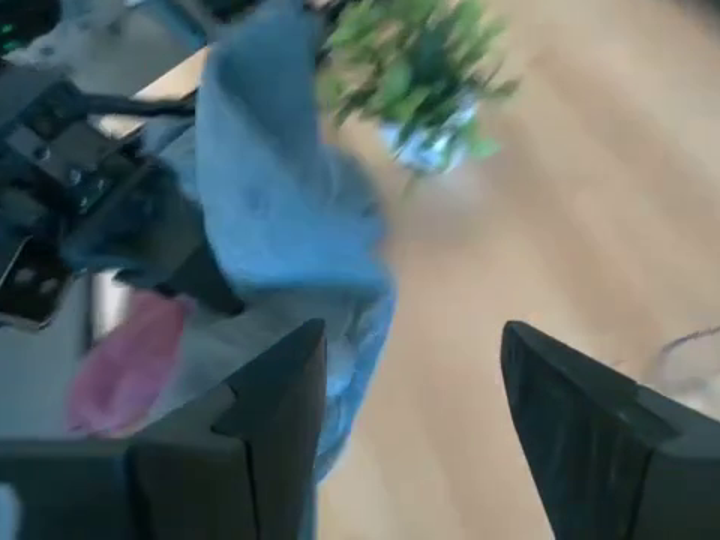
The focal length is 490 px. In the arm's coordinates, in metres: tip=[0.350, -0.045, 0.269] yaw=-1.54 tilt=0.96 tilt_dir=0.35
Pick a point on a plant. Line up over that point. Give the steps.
Plant: pixel (419, 75)
Spot straight below the gripper: (555, 490)
Error right in the picture ≈ -0.041 m
Error up in the picture ≈ 0.295 m
Picture right, in the arm's axes = (cos(yaw), sin(yaw)) = (cos(-1.54), sin(-1.54)) = (0.031, -1.000)
Picture up, in the arm's axes = (-sin(yaw), cos(yaw)) = (1.000, 0.031)
Move = error right * picture right + error up * picture up = -0.041 * (0.031, -1.000) + 0.295 * (1.000, 0.031) = (0.294, 0.050) m
Goal = tip + move = (0.350, -0.045) + (0.294, 0.050) = (0.644, 0.005) m
Distance to move = sqrt(0.294^2 + 0.050^2) = 0.298 m
Lined up before the move (within 0.02 m)? 0.298 >= 0.02, so no
